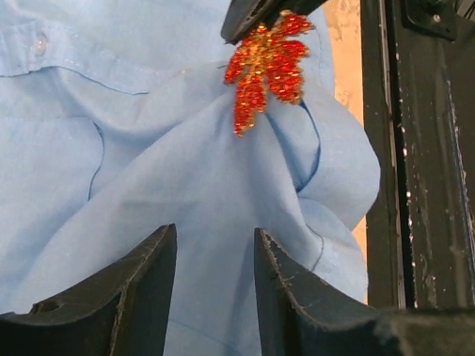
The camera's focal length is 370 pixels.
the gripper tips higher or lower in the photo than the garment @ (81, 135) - Lower
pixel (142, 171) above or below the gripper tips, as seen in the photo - Above
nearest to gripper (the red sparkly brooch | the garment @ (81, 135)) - The red sparkly brooch
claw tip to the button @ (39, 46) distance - 200 mm
